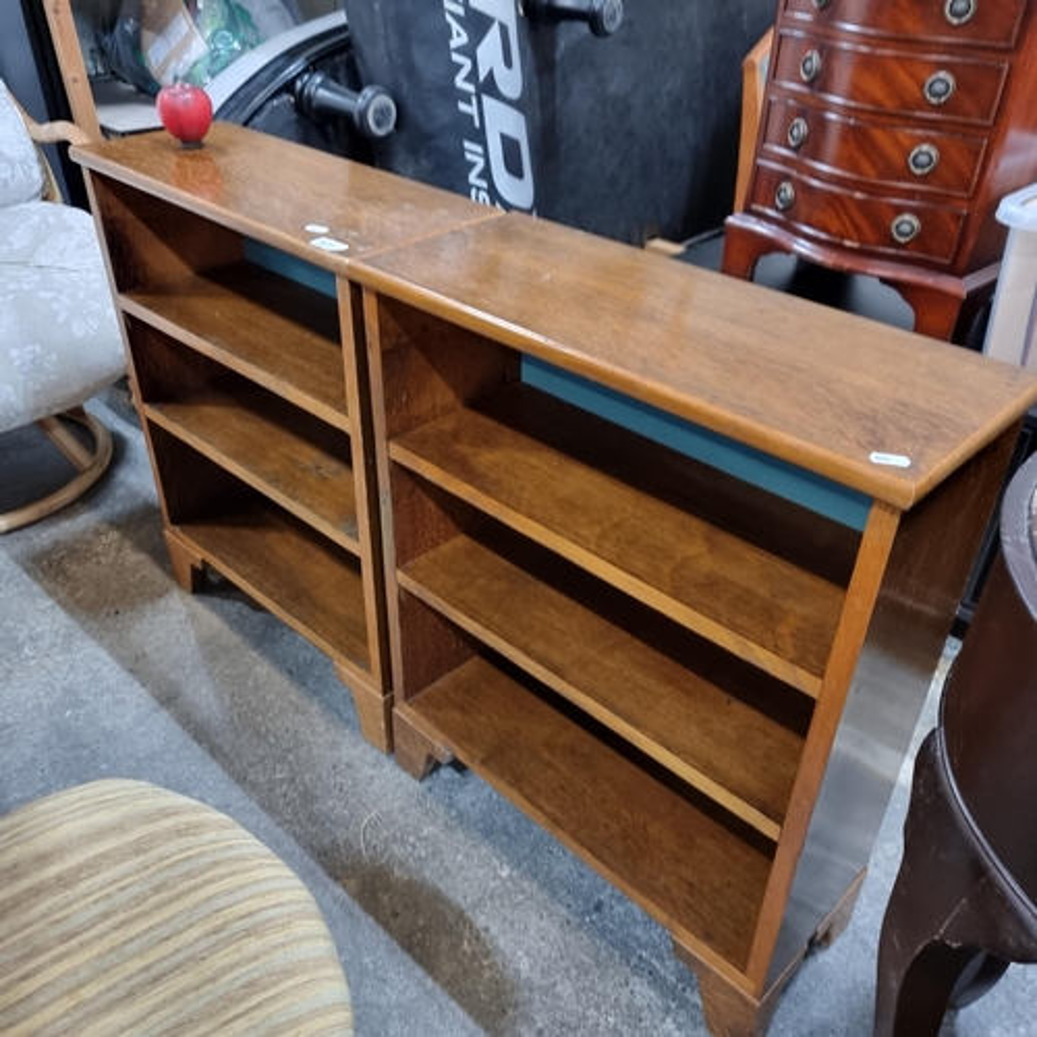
With the gripper opened to 0.1 meters, will the red apple ornament at pixel (185, 113) fit between the fingers?
=> Yes
Which is closest to the camera between the bookcase shelf at pixel (627, 527) and the red apple ornament at pixel (185, 113)?
=> bookcase shelf
Estimate the distance that separates the bookcase shelf at pixel (627, 527) and the red apple ornament at pixel (185, 113). Answer in meters. Digits only.
=> 0.9
